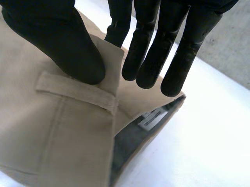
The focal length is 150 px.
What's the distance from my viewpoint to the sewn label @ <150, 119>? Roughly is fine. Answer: 0.23 metres
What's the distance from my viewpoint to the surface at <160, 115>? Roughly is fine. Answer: 0.24 metres
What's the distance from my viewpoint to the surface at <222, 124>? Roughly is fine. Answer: 0.29 metres
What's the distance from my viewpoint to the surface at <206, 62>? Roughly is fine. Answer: 0.59 metres
